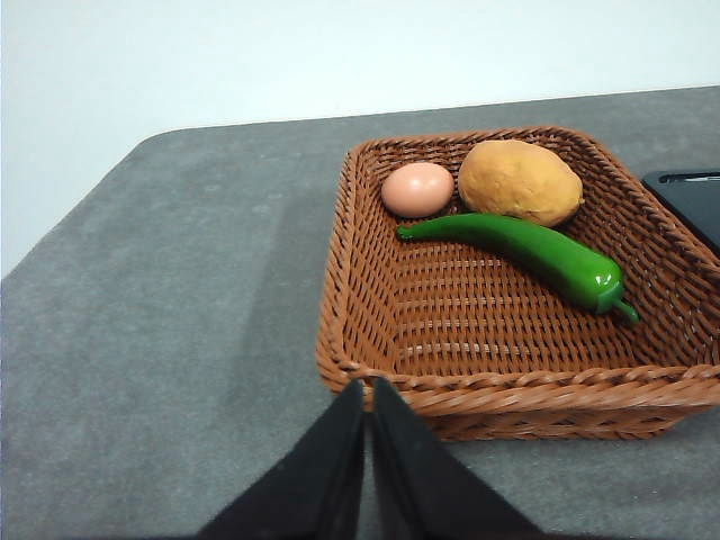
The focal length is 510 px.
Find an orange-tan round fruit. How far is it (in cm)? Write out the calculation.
Pixel: (519, 179)
Edges: (461, 168), (582, 193)
Size in pixels = √((582 − 461)² + (193 − 168)²) = 124 px
True size ≈ 8.9 cm
Depth = focal length × true size / size in pixels = 510 × 8.9 / 124 = 36.6 cm
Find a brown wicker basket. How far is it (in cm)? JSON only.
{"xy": [486, 353], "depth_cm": 28.4}
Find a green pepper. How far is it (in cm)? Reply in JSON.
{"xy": [586, 276], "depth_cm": 29.2}
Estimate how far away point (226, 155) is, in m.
0.613
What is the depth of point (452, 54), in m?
0.659
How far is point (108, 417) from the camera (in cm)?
27.4
